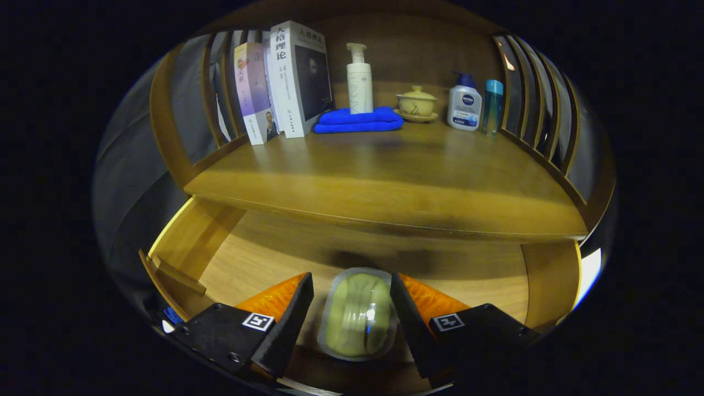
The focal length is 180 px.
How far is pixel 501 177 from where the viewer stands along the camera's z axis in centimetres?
13.8

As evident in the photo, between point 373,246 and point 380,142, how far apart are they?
0.15 meters

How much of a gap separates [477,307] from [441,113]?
0.41 metres

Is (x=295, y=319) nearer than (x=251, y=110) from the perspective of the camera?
Yes

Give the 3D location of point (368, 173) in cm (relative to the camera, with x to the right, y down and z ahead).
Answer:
(1.1, -3.2, 15.4)

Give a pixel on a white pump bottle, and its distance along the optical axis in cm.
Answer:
(359,80), 22.8 cm

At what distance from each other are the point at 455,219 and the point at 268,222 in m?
0.26

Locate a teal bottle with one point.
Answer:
(493, 105)

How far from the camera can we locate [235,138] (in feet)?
0.83

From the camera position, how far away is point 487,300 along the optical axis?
0.457ft

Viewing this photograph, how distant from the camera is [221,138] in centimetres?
22.4

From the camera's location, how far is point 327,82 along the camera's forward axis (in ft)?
0.92

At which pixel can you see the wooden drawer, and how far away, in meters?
(258, 258), 0.213 meters

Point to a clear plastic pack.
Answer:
(358, 313)

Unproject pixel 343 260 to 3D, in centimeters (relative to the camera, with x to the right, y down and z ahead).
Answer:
(-1.5, 7.7, 21.1)

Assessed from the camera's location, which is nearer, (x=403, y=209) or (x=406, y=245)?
(x=403, y=209)

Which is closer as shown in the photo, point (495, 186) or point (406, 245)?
point (495, 186)

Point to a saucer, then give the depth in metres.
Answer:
(418, 117), 0.266 metres

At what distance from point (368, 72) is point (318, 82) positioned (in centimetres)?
9.2

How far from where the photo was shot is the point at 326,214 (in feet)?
0.39

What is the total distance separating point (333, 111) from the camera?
276 mm

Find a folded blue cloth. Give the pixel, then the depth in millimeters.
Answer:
[358,120], 238 millimeters

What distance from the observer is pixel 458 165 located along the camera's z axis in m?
0.16
